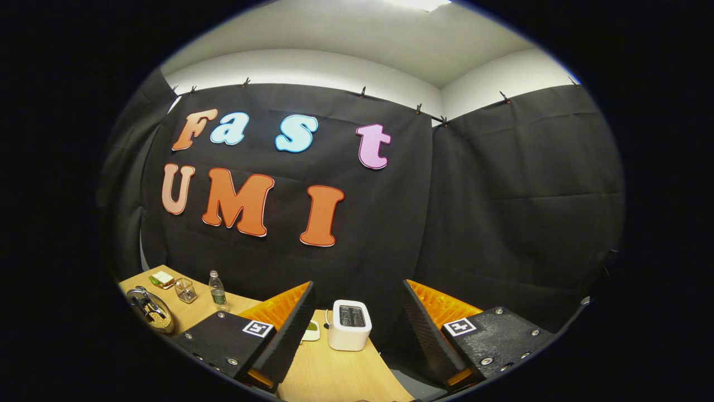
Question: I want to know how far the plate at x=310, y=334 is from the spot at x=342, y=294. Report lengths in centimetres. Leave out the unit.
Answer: 30.4

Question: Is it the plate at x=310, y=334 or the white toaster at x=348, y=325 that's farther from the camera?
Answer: plate

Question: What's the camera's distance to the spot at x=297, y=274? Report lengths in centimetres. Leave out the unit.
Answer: 72.4

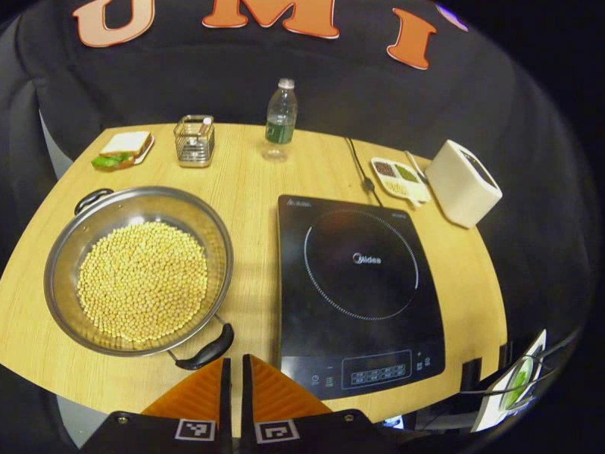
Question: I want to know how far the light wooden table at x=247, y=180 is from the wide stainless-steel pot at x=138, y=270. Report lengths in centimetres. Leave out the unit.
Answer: 28.8

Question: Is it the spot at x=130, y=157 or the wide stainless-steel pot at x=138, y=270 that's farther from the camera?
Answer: spot at x=130, y=157

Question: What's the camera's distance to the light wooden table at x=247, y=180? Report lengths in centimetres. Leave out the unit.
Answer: 46.8

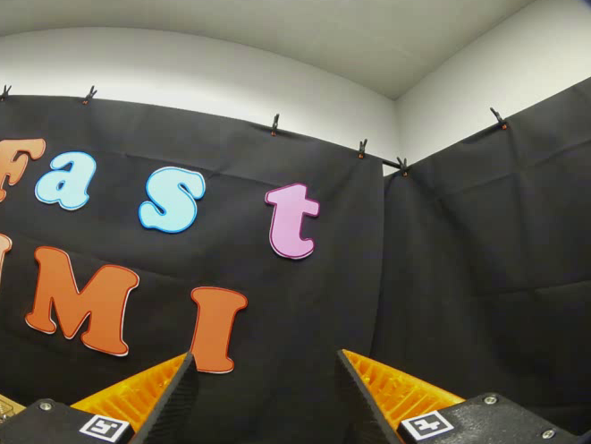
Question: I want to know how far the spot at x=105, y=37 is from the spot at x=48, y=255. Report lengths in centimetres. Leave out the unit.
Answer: 212.5

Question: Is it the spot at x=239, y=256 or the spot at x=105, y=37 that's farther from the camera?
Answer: spot at x=105, y=37

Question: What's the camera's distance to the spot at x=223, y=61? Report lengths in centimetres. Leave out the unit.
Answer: 177.0

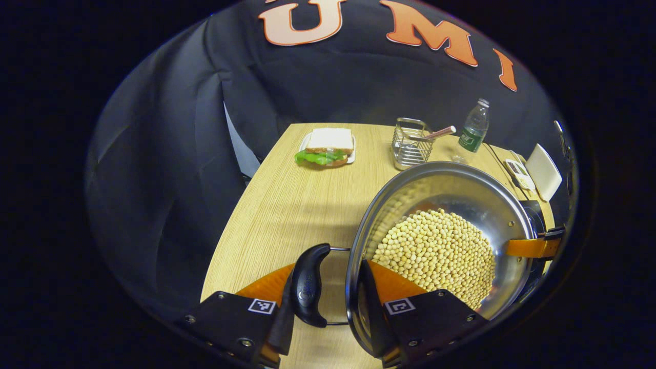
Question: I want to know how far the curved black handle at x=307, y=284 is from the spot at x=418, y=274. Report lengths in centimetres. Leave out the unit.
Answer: 12.5

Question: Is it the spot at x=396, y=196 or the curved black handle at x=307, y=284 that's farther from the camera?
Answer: spot at x=396, y=196

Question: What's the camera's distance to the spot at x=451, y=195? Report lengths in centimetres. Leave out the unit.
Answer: 18.0

